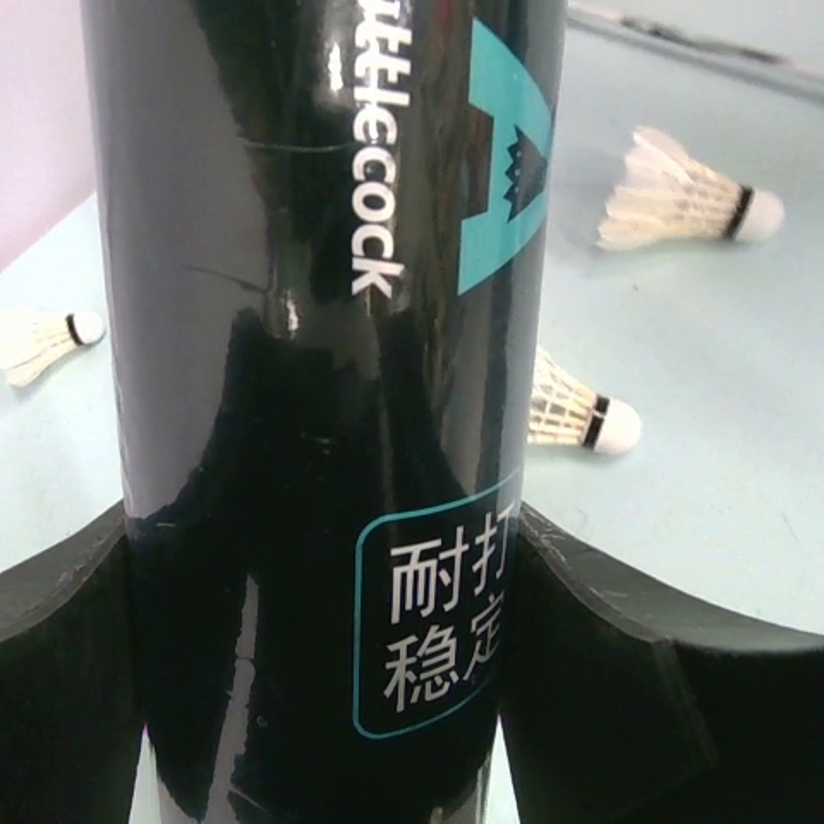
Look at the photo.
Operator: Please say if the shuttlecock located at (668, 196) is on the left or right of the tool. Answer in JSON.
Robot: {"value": "right"}
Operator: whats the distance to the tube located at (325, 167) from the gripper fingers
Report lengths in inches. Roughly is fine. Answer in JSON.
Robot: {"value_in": 4}
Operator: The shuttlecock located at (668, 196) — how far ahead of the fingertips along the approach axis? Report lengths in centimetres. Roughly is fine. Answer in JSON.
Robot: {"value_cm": 22}
